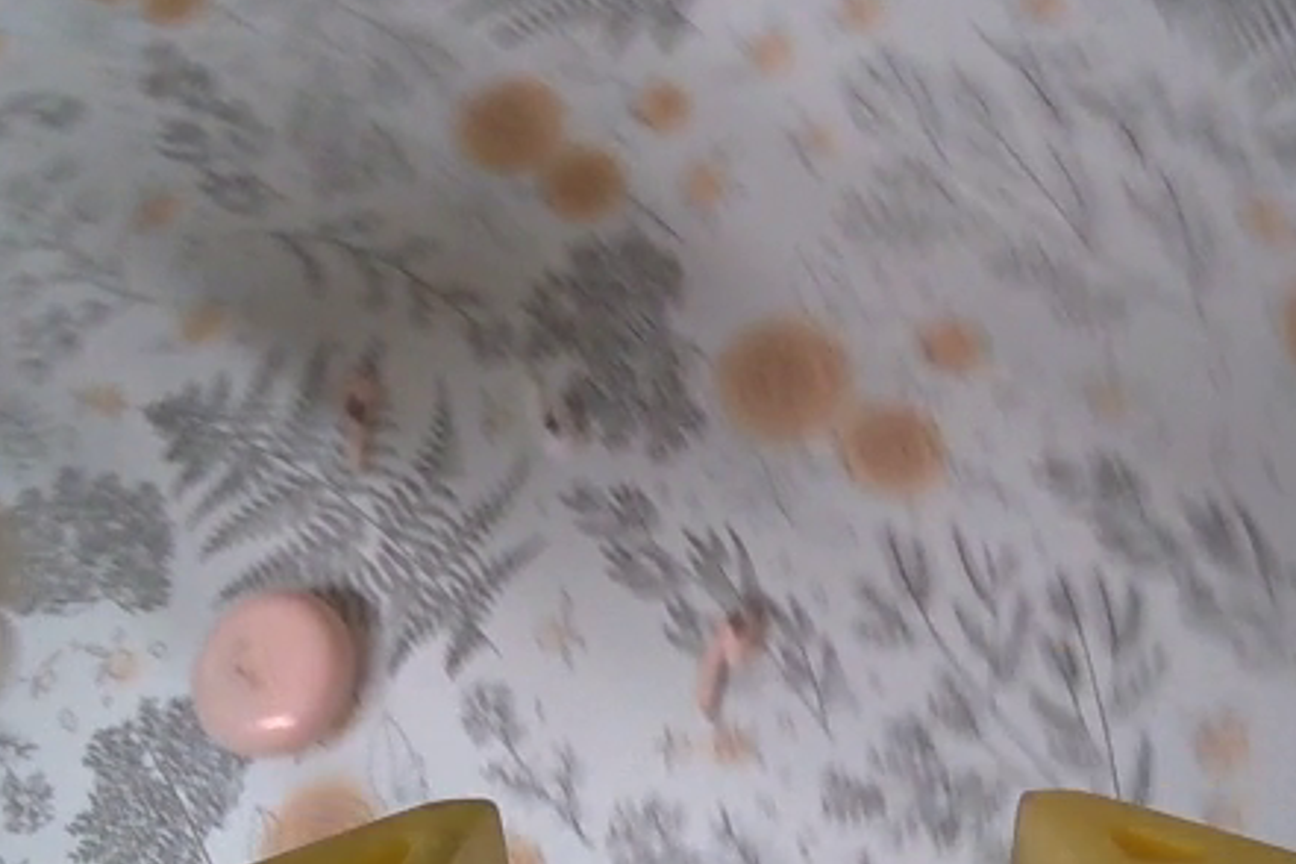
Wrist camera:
To pick up the small round salmon-pink charging case at (277, 668), how wide is it across (centimeters)? Number only. 4.8
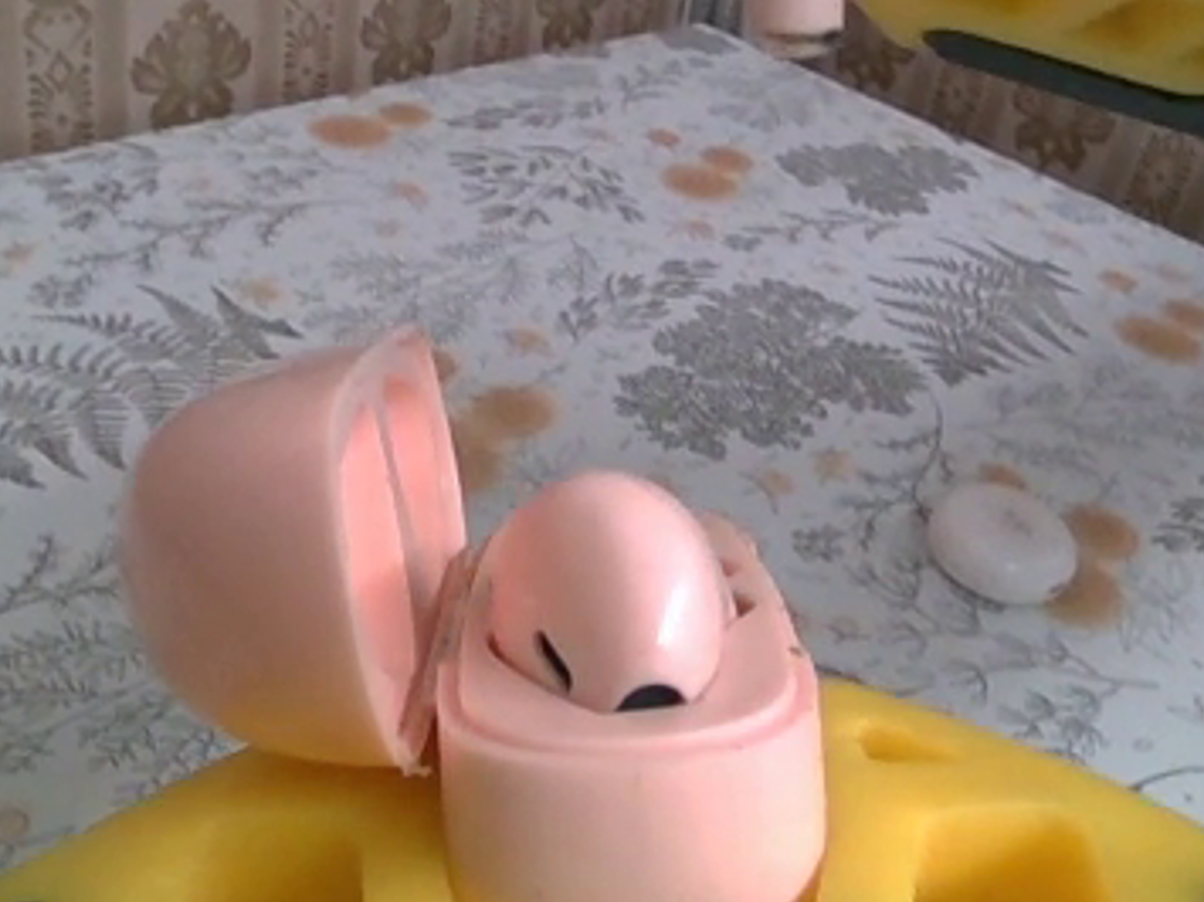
To pick up the earbud at (608, 595), how wide is it across (centimeters)? Number only. 1.3
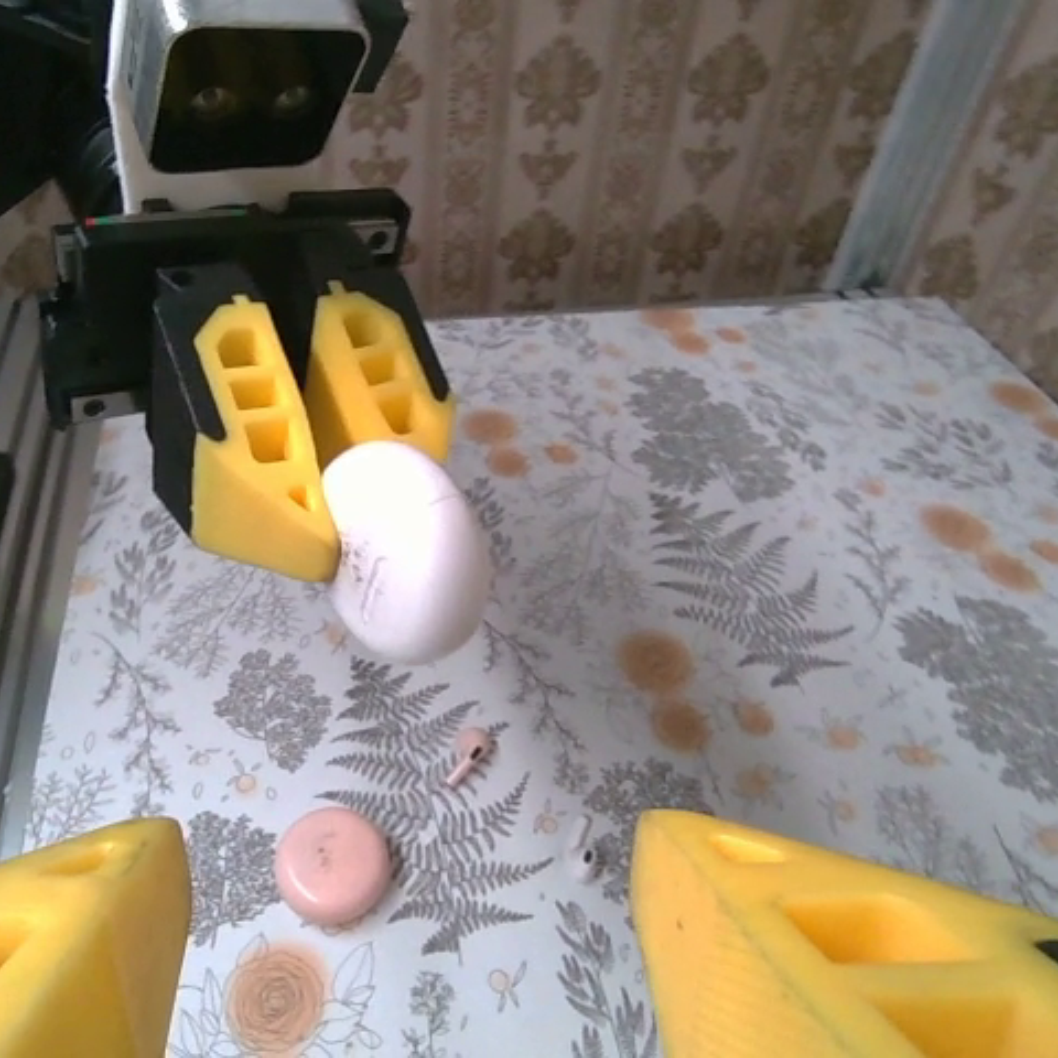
To pick up the salmon-pink charging case at (333, 854), how wide is it across (centimeters)? Number only. 4.8
